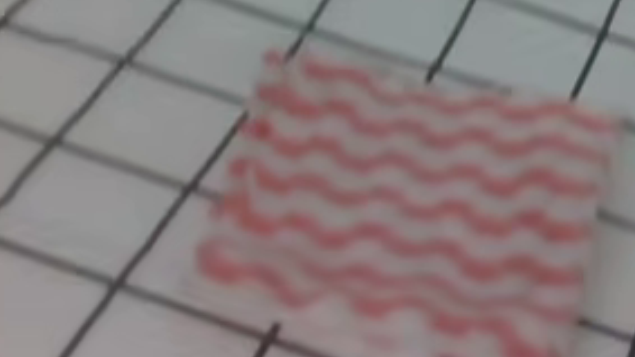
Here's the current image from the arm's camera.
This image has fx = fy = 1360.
Question: Judging by the image, how wide do you think the striped towel is?
Answer: 108 mm, roughly.

